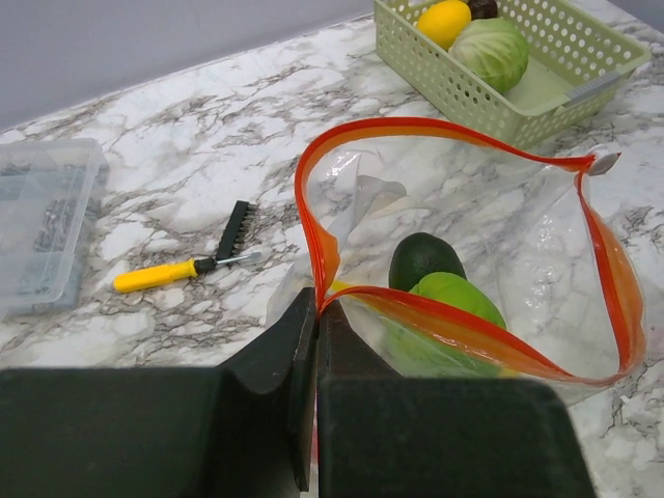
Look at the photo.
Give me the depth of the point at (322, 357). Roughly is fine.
Along the camera's viewing axis, the point at (322, 357) is 9cm out.

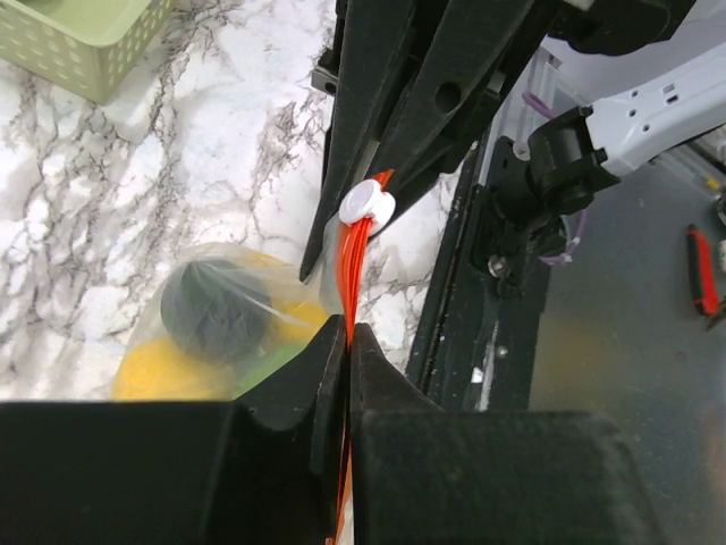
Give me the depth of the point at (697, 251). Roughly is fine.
Along the camera's viewing axis, the point at (697, 251) is 69cm out.

